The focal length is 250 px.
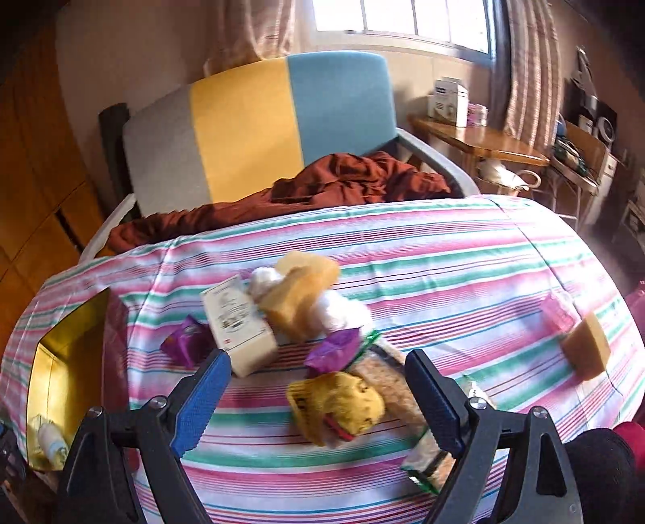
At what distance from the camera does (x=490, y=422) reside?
0.06 meters

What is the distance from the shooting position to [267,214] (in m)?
0.46

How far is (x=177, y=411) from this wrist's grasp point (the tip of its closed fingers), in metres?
0.08

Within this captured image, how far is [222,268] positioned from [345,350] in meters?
0.25

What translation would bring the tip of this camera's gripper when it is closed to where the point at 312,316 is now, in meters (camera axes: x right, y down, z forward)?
(-0.006, -0.003, 0.106)

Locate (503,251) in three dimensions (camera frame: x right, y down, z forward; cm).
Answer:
(31.3, -4.9, 32.8)

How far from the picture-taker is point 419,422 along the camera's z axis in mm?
178

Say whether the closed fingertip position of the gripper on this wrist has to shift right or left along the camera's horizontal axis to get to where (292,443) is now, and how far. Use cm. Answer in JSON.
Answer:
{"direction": "left", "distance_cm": 2.4}

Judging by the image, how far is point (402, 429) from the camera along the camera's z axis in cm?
18.9

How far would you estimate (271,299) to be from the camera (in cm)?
23.7

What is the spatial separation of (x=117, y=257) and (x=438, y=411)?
2.094 ft

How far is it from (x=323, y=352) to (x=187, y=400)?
0.460 feet

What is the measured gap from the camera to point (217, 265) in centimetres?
36.8

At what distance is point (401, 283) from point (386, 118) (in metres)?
0.78

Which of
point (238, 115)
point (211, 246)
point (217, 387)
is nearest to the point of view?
point (217, 387)

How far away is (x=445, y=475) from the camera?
0.436 feet

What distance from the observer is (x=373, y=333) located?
256 millimetres

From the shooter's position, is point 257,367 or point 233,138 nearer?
point 257,367

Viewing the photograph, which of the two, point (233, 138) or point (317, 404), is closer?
point (317, 404)

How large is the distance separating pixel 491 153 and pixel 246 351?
95.0cm

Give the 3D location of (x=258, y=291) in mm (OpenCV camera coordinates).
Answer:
(-61, 11, 252)

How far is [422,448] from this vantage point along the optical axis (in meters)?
0.15

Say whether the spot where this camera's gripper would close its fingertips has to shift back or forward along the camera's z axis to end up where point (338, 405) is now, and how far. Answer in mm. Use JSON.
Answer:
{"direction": "forward", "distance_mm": 42}

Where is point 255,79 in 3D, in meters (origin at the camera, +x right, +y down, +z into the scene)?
(-0.223, -0.731, 0.656)

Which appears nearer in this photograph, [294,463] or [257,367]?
[294,463]

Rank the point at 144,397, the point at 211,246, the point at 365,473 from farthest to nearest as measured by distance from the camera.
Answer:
the point at 211,246
the point at 144,397
the point at 365,473

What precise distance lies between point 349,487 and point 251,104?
101.5 cm
